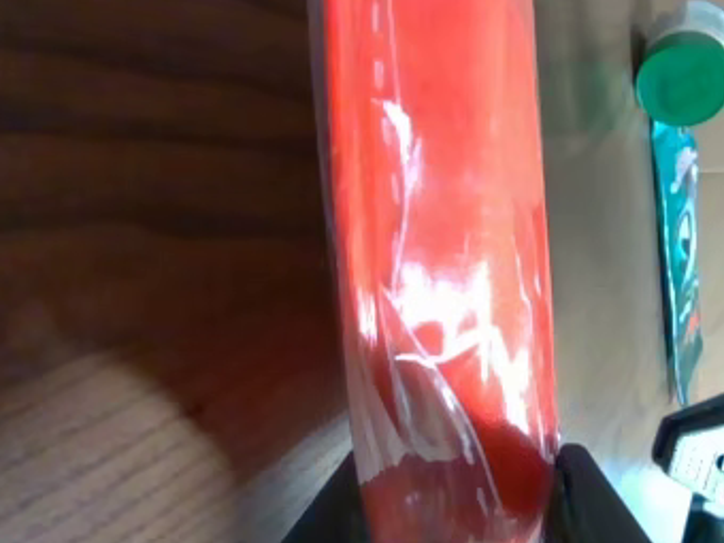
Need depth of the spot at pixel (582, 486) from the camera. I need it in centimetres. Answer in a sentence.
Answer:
It's roughly 7.8 centimeters from the lens.
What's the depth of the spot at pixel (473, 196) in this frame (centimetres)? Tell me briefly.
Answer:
8.2 centimeters from the camera.
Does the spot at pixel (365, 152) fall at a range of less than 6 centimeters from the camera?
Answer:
No
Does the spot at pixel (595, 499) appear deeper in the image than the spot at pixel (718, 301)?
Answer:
No
